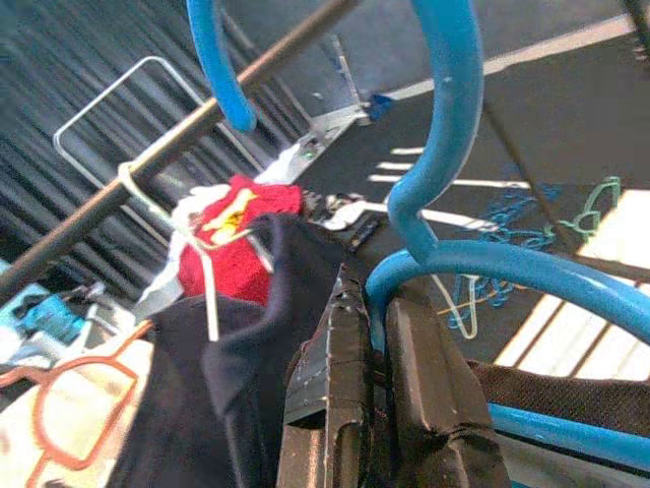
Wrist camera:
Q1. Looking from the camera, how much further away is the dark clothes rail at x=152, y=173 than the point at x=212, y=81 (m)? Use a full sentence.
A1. The offset in depth of the dark clothes rail at x=152, y=173 relative to the point at x=212, y=81 is 0.243 m.

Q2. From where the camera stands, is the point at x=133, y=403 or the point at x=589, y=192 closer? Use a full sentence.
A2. Between the point at x=589, y=192 and the point at x=133, y=403, the nearer to the camera turns out to be the point at x=133, y=403.

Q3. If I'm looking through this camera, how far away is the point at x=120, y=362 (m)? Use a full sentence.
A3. The distance from the camera to the point at x=120, y=362 comes out to 0.352 m.

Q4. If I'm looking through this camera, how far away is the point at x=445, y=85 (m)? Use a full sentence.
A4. Seen from the camera, the point at x=445, y=85 lies at a depth of 0.064 m.

